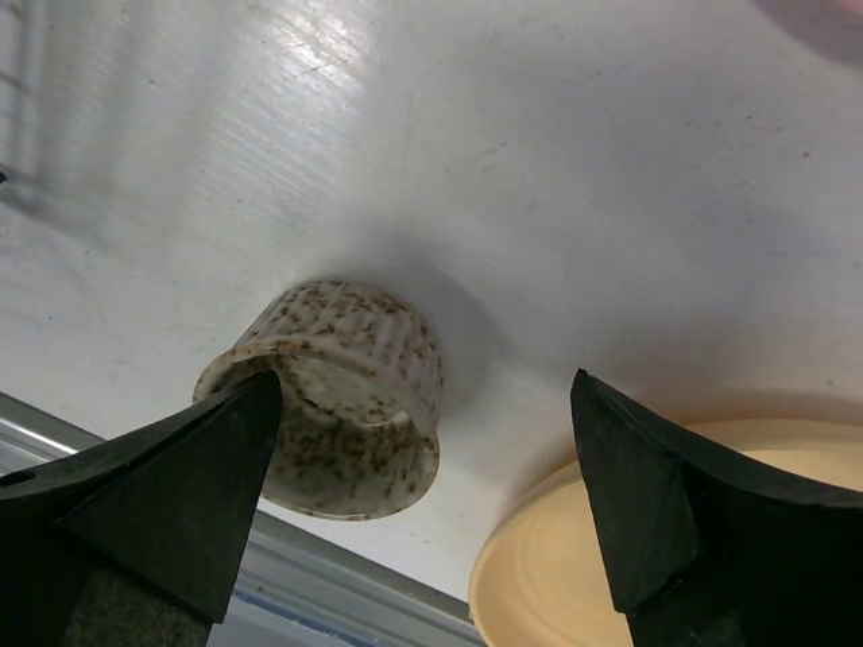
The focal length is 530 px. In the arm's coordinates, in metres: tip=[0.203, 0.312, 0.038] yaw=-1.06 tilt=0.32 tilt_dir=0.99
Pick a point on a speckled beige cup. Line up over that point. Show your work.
Speckled beige cup: at (358, 364)
Going straight down, the gripper lands at: (423, 386)
Offset right in the image ≈ -0.013 m
Offset up in the image ≈ 0.018 m
Image right, in the arm's axes = (cos(yaw), sin(yaw)) = (cos(-1.06), sin(-1.06)) = (0.489, -0.872)
Image up, in the arm's axes = (-sin(yaw), cos(yaw)) = (0.872, 0.489)
Move = offset right · image right + offset up · image up = -0.013 · (0.489, -0.872) + 0.018 · (0.872, 0.489) = (0.009, 0.020) m
Target = tip + move = (0.203, 0.312) + (0.009, 0.020) = (0.212, 0.332) m
Distance to move = √(0.009² + 0.020²) = 0.022 m
Already lined up (within 0.02 m)? 0.022 ≥ 0.02, so no
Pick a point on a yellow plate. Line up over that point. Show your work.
Yellow plate: at (541, 593)
Going straight down, the gripper lands at: (423, 386)
Offset right in the image ≈ 0.047 m
Offset up in the image ≈ -0.139 m
Image right, in the arm's axes = (cos(yaw), sin(yaw)) = (cos(-1.06), sin(-1.06)) = (0.489, -0.872)
Image up, in the arm's axes = (-sin(yaw), cos(yaw)) = (0.872, 0.489)
Move = offset right · image right + offset up · image up = 0.047 · (0.489, -0.872) + (-0.139) · (0.872, 0.489) = (-0.098, -0.109) m
Target = tip + move = (0.203, 0.312) + (-0.098, -0.109) = (0.105, 0.203) m
Distance to move = √((-0.098)² + (-0.109)²) = 0.147 m
Already lined up (within 0.02 m)? 0.147 ≥ 0.02, so no
